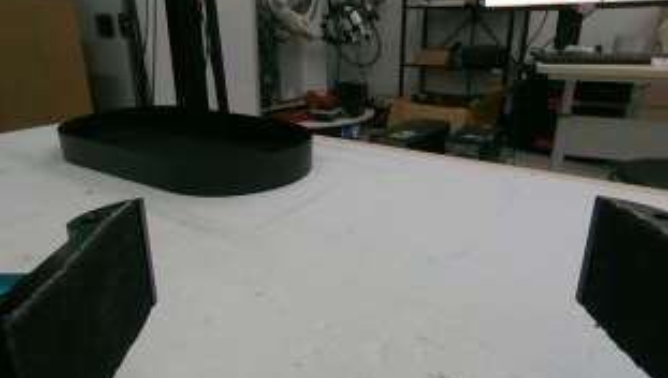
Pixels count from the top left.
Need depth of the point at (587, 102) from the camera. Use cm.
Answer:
240.3 cm
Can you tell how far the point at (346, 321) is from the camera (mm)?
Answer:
217 mm
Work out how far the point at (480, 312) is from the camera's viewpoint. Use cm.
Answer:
22.4 cm
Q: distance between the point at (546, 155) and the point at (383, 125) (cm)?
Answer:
106.7 cm
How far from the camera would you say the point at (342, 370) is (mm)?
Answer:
186 mm
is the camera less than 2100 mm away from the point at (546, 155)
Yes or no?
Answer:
no
